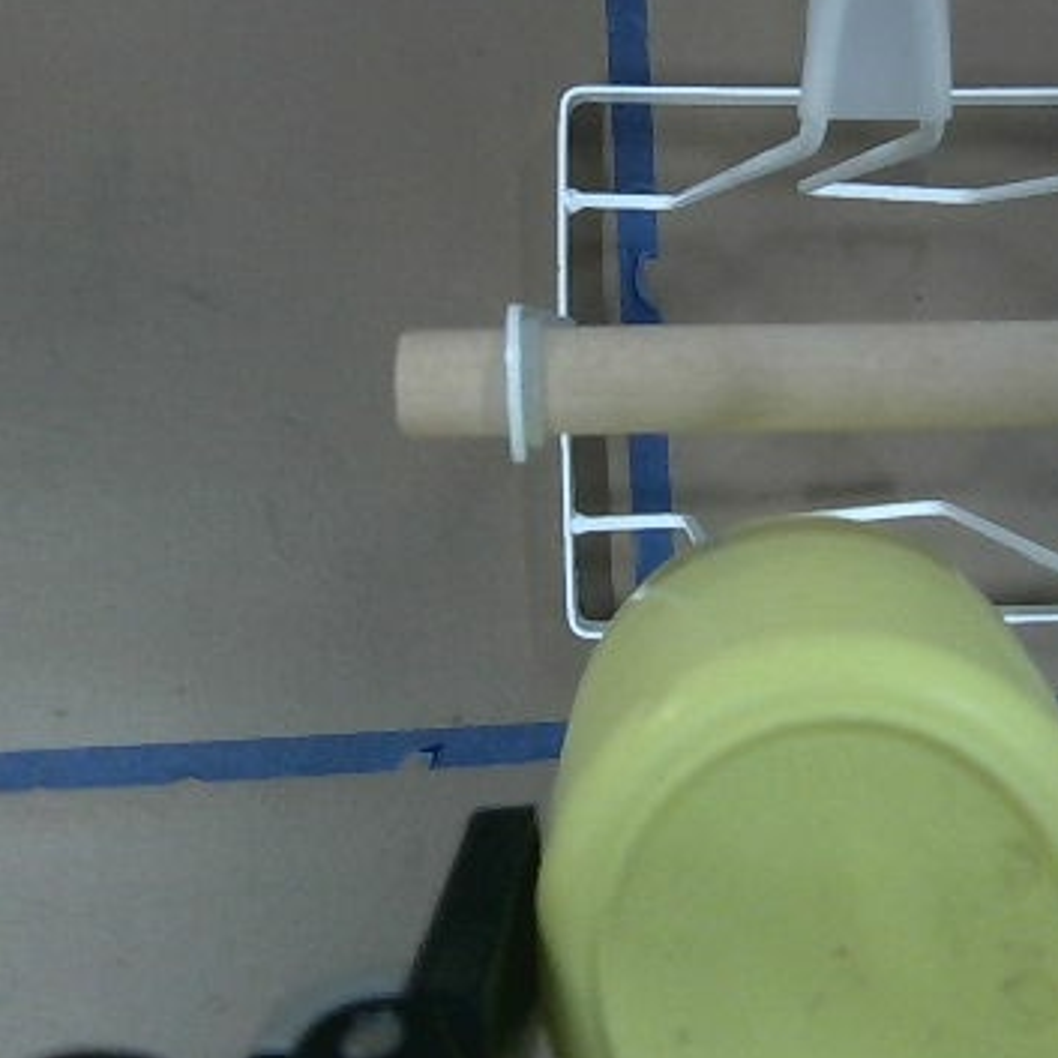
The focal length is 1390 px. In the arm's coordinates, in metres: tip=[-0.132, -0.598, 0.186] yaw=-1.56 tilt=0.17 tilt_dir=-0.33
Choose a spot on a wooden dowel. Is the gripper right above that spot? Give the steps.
Wooden dowel: at (1017, 379)
Where the gripper would land: (824, 870)
Error right in the image ≈ 0.028 m
Error up in the image ≈ 0.056 m
Image right, in the arm's axes = (cos(yaw), sin(yaw)) = (cos(-1.56), sin(-1.56)) = (0.011, -1.000)
Image up, in the arm's axes = (-sin(yaw), cos(yaw)) = (1.000, 0.011)
Move = error right × image right + error up × image up = 0.028 × (0.011, -1.000) + 0.056 × (1.000, 0.011) = (0.056, -0.027) m
Target = tip + move = (-0.132, -0.598) + (0.056, -0.027) = (-0.076, -0.625) m
Length of the move = √(0.056² + (-0.027)²) = 0.062 m
Lined up (within 0.02 m)? 0.062 ≥ 0.02, so no
